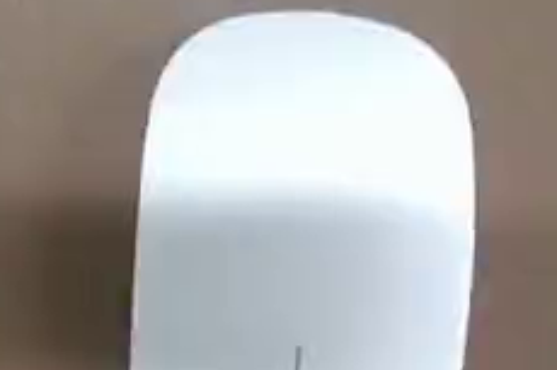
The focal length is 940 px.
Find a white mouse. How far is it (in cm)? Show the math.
Position in the image: (306, 214)
Opposite edges: (135, 299), (466, 319)
Apparent size = sqrt((466 - 135)^2 + (319 - 299)^2) = 332 px
Real size: about 5.9 cm
Distance from the camera = focal length * real size / apparent size = 940 * 5.9 / 332 = 16.7 cm
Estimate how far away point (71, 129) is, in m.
0.172
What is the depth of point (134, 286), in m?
0.163
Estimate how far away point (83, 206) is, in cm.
17.5
